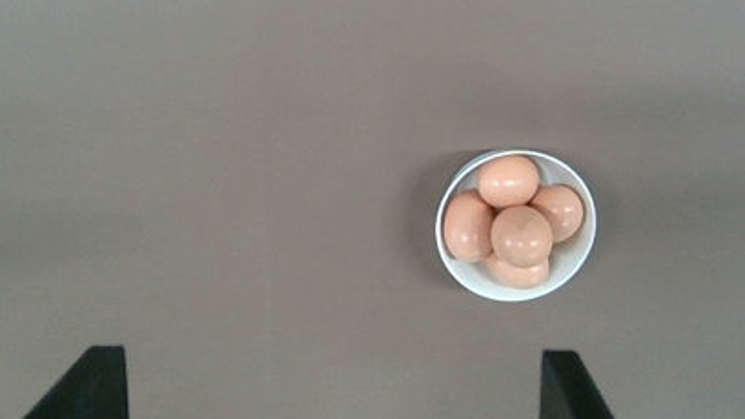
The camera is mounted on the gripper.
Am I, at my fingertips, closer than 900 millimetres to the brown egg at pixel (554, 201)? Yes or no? Yes.
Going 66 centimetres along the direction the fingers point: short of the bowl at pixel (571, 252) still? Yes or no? No.
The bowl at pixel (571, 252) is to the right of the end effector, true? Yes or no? Yes.
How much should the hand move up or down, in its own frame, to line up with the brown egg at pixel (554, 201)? Down: 49 millimetres.
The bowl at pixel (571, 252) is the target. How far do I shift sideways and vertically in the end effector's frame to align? Right: 152 millimetres, then down: 90 millimetres.
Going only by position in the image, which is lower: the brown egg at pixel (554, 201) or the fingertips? The fingertips.
